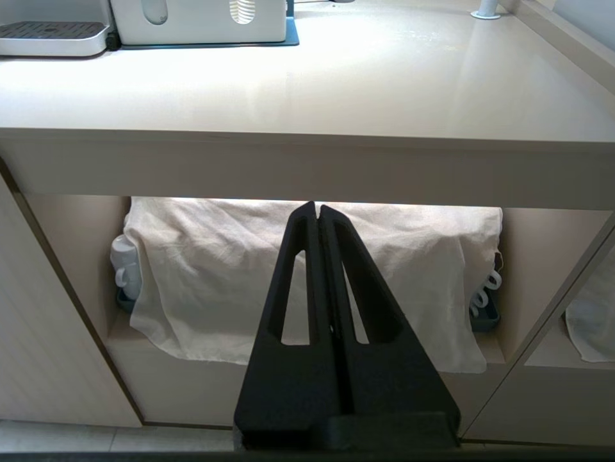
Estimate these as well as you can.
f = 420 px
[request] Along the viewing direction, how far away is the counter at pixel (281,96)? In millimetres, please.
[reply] about 557 mm
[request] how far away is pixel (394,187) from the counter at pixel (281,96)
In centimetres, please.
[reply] about 19.1 cm
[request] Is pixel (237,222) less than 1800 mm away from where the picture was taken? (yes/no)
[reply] yes
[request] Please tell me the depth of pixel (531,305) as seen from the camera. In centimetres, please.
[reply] about 76.7 cm
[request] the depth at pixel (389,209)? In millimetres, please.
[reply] about 838 mm
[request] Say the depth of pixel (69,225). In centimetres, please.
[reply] about 66.7 cm
